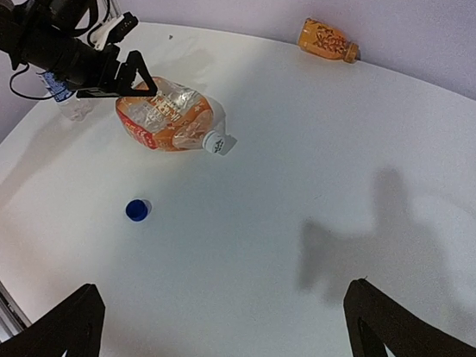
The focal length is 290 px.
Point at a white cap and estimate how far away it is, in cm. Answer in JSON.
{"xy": [216, 142], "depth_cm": 41.1}
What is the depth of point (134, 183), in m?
0.444
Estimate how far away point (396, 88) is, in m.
0.471
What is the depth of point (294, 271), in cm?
32.7
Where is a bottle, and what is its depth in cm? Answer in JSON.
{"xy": [74, 108], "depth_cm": 53.5}
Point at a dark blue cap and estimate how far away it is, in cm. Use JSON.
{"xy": [137, 209], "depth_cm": 40.7}
